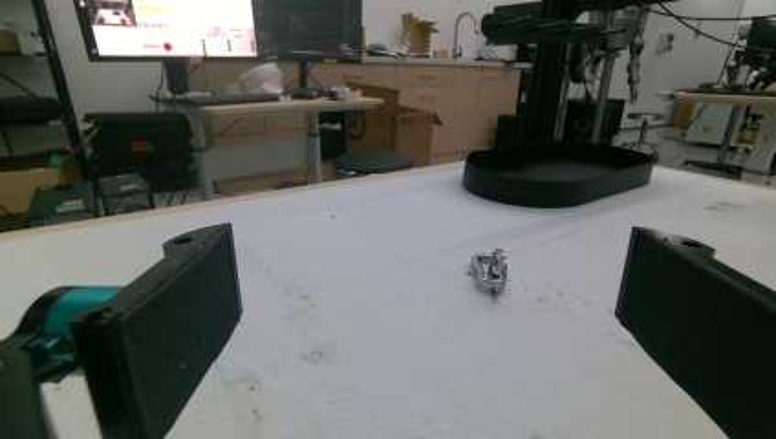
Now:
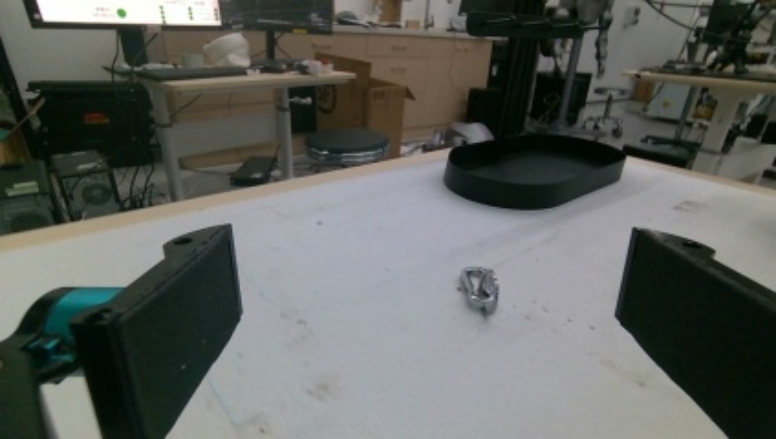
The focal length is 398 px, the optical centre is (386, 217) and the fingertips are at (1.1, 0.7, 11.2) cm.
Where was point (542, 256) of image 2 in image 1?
[560, 248]
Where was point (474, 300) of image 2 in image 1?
[483, 282]
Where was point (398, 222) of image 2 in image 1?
[411, 217]
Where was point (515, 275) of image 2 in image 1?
[529, 263]
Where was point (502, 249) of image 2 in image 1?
[517, 241]
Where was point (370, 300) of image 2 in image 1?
[376, 281]
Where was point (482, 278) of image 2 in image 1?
[492, 262]
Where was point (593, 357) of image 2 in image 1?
[610, 337]
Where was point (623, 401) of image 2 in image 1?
[641, 379]
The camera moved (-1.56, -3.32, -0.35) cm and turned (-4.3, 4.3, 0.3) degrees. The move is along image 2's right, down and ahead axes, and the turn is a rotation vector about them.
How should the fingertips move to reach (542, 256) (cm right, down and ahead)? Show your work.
In image 1: (560, 248)
Lens distortion: small
With the camera's turn undone = (560, 248) rotated by (4.3, -4.3, -0.3) degrees = (525, 217)
Parallax in y = 217 − 256 = -39 px
Pixels from centre = 217 − 217 = 0 px
Depth = (focal length × move down − pixels from centre × move ahead) ÷ parallax = (398 × (-3.32) − 0 × (-0.35)) ÷ (-39) = (-1321.36 − 0) ÷ (-39) = -1321.36 ÷ (-39) = 33.9 cm
Right of the camera ≈ 13.4 cm
Down from the camera ≈ 3.3 cm
From the fingertips = (right, down, depth) − fingertips = (13.4, 3.3, 33.9) − (1.1, 0.7, 11.2) = (12.3, 2.6, 22.7) cm
If I closed now, would that point be between the fingertips? no
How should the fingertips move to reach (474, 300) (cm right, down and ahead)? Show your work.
In image 1: (483, 282)
Lens distortion: small
With the camera's turn undone = (483, 282) rotated by (4.3, -4.3, -0.3) degrees = (451, 250)
Parallax in y = 250 − 300 = -50 px
Pixels from centre = 250 − 217 = 33 px
Depth = (focal length × move down − pixels from centre × move ahead) ÷ parallax = (398 × (-3.32) − 33 × (-0.35)) ÷ (-50) = (-1321.36 − (-11.55)) ÷ (-50) = -1309.81 ÷ (-50) = 26.2 cm
Right of the camera = (x − centre x) × depth ÷ focal length = (474 − 386) × 26.2 ÷ 398 = 5.8 cm
Down from the camera = (y − centre y) × depth ÷ focal length = (300 − 217) × 26.2 ÷ 398 = 5.5 cm
From the fingertips = (right, down, depth) − fingertips = (5.8, 5.5, 26.2) − (1.1, 0.7, 11.2) = (4.7, 4.8, 15.0) cm
If I closed now, would that point be between the fingertips? no
